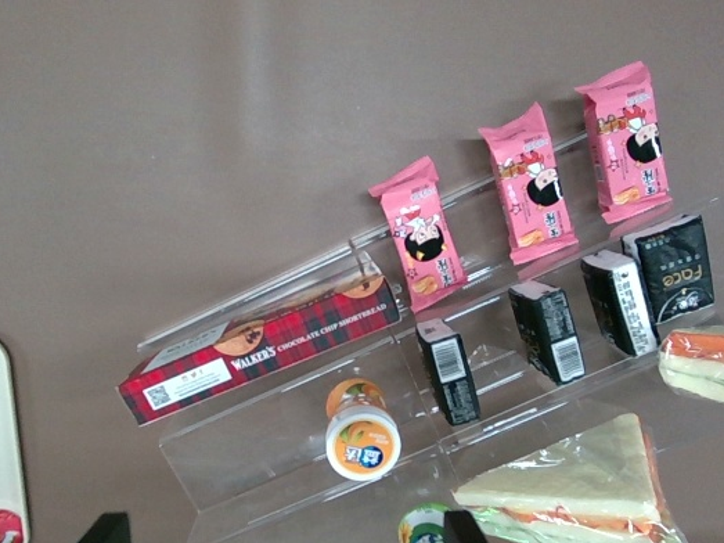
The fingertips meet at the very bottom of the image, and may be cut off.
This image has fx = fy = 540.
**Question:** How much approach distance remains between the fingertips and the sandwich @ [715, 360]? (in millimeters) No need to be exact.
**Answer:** about 212 mm

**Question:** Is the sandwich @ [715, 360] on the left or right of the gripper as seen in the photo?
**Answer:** right

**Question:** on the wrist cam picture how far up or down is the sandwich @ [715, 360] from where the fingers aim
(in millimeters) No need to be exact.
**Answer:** up by 7 mm

